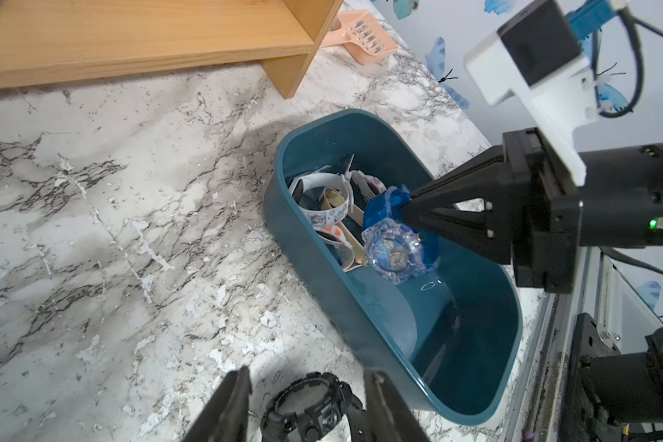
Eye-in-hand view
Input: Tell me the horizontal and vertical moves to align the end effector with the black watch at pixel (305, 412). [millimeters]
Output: 0 millimetres right, 91 millimetres down.
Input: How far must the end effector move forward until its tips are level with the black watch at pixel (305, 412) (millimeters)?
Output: 48 millimetres.
